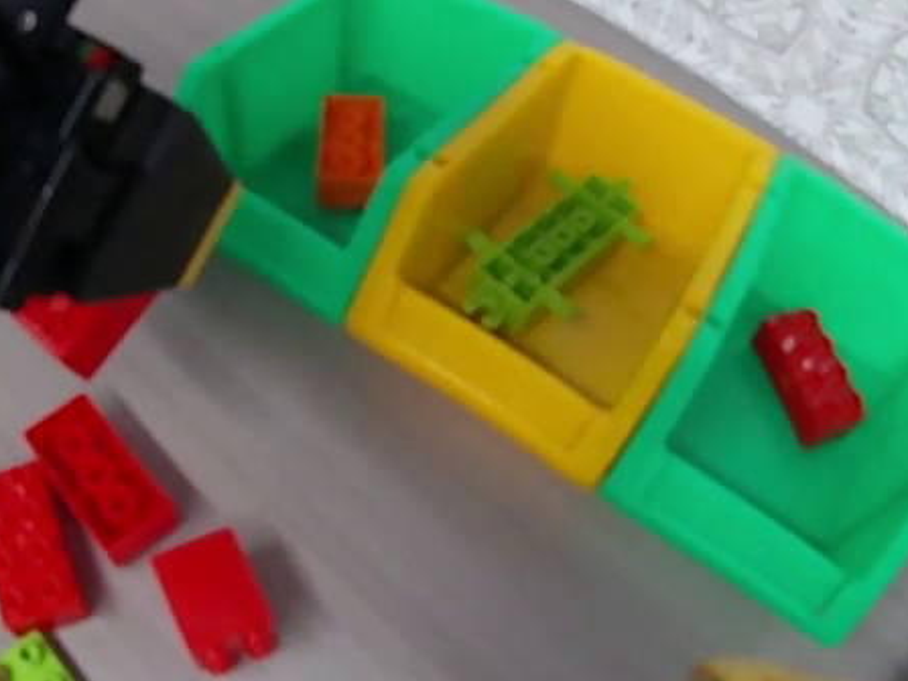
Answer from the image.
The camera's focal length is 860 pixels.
Question: If the yellow bin at (602, 352) were picked up and set down at the orange brick at (354, 120), which way would it have moved across the image: left or right?
Answer: left

Question: Would the robot find the yellow bin at (602, 352) narrow enough for its fingers, which open to 0.09m? Answer yes or no.
Answer: no

Question: Which way in the image, up or down, should the robot move the orange brick at (354, 120) to put it at the yellow bin at (602, 352)?
Answer: down

